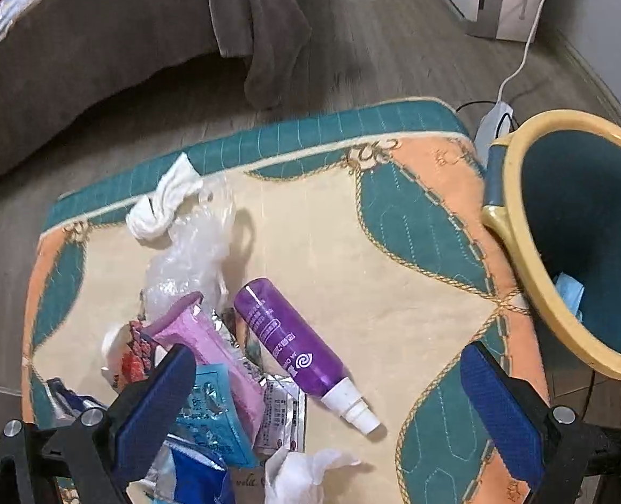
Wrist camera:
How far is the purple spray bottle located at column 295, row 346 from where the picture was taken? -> About 7.8in.
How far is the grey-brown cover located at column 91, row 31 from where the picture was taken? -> About 19.3in.
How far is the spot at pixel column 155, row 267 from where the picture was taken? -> About 9.1in.
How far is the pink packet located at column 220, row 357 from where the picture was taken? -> About 7.1in.
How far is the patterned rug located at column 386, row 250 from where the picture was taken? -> About 9.4in.
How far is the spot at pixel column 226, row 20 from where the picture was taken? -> About 19.3in.
